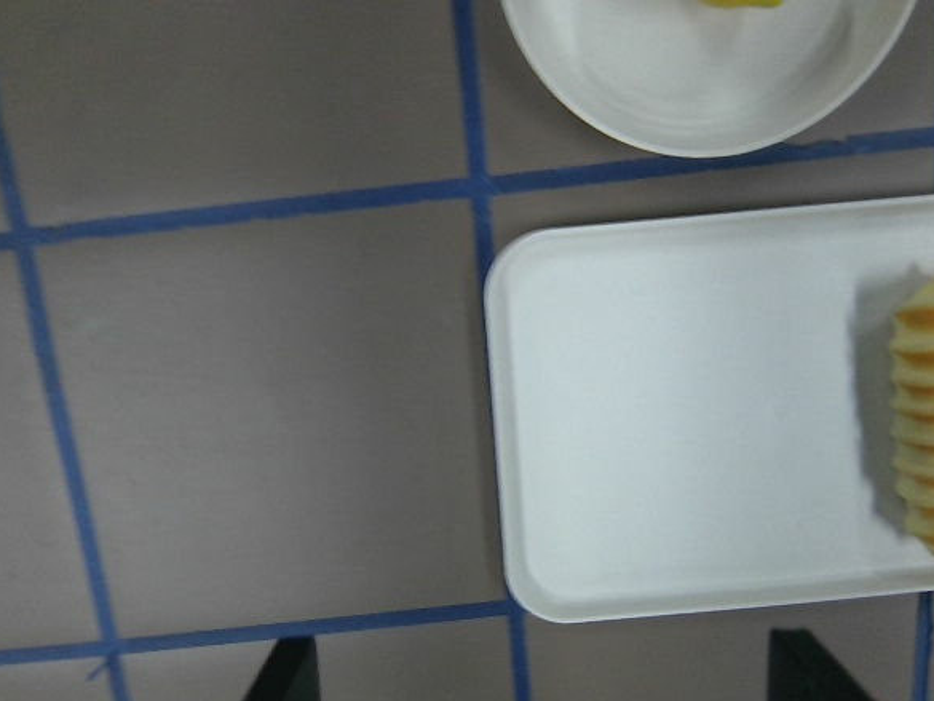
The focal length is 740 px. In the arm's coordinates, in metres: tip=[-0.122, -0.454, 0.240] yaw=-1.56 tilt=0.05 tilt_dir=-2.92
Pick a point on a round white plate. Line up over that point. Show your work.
Round white plate: at (688, 79)
Where the gripper would land: (501, 416)
Offset right in the picture ≈ 0.095 m
Offset up in the picture ≈ 0.170 m
Picture right, in the arm's axes = (cos(yaw), sin(yaw)) = (cos(-1.56), sin(-1.56)) = (0.011, -1.000)
Picture up, in the arm's axes = (-sin(yaw), cos(yaw)) = (1.000, 0.011)
Move = offset right × picture right + offset up × picture up = 0.095 × (0.011, -1.000) + 0.170 × (1.000, 0.011) = (0.171, -0.093) m
Target = tip + move = (-0.122, -0.454) + (0.171, -0.093) = (0.049, -0.547) m
Distance to move = √(0.171² + (-0.093)²) = 0.195 m
Already lined up (within 0.02 m)? 0.195 ≥ 0.02, so no
